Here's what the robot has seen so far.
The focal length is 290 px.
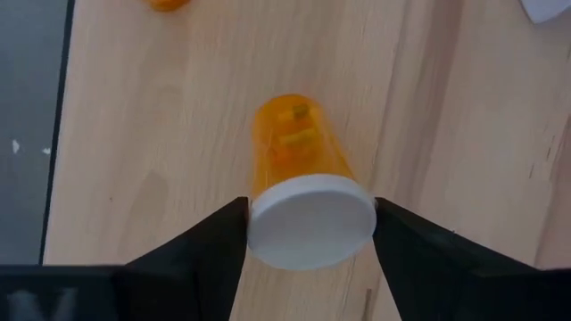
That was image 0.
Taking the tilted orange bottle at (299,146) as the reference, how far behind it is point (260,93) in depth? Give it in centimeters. 3 cm.
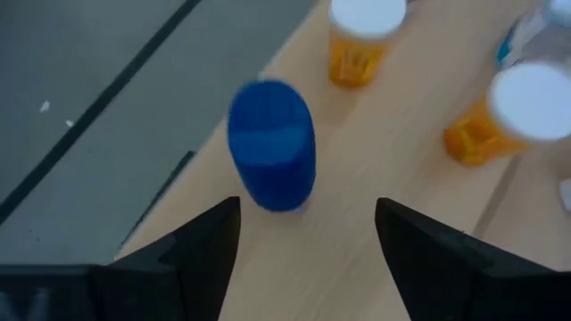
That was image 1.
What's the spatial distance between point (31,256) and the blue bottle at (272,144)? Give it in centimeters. 153 cm.
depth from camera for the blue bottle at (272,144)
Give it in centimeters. 12 cm.
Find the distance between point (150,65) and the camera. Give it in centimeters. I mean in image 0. 17 cm.
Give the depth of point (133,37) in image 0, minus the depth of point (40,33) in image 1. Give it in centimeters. -129 cm.
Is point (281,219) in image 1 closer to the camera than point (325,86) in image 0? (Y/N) N.
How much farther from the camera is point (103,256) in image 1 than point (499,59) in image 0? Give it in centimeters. 88 cm.
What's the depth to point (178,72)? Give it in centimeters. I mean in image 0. 17 cm.
